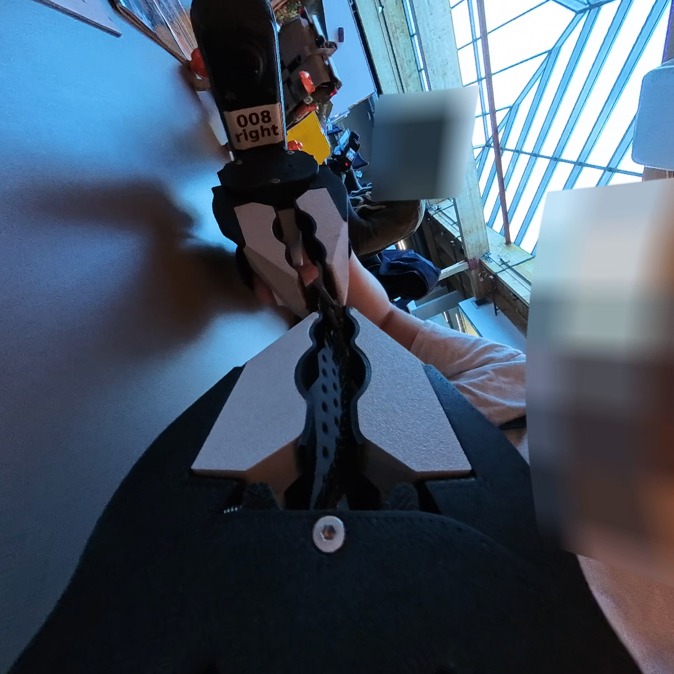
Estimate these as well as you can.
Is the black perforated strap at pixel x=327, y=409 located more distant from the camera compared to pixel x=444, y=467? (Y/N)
Y
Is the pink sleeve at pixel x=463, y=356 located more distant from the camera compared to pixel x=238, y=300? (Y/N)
Y
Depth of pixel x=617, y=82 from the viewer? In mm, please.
Approx. 4334 millimeters
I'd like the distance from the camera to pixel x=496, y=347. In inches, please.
Approx. 17.6 inches
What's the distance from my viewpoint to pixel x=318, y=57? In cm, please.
Approx. 30.4 centimeters
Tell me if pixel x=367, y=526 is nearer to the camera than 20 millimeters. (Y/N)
N
